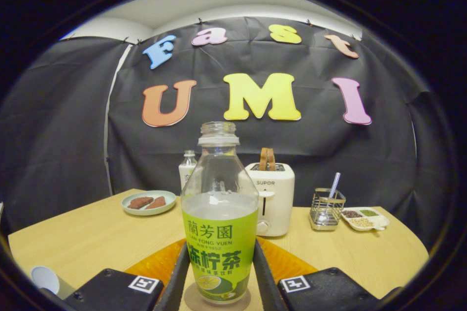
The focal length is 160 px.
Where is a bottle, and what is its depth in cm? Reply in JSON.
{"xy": [219, 196], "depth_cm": 11.3}
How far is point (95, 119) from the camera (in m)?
0.65
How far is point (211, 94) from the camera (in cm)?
61.6
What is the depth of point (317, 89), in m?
0.49
